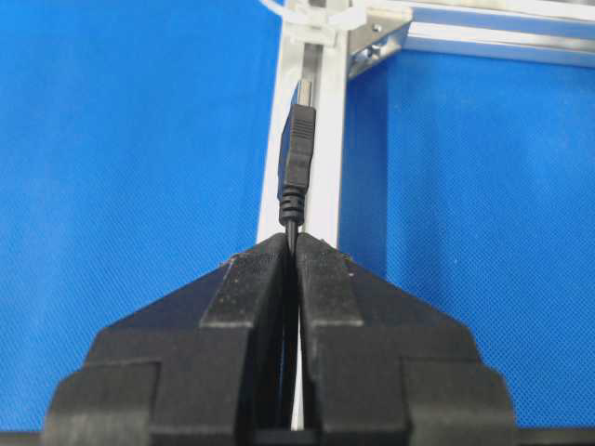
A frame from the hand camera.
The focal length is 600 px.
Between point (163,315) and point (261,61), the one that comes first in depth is point (163,315).
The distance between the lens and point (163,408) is 7 cm.
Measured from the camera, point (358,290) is 10 cm away.
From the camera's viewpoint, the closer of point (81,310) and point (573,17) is point (81,310).
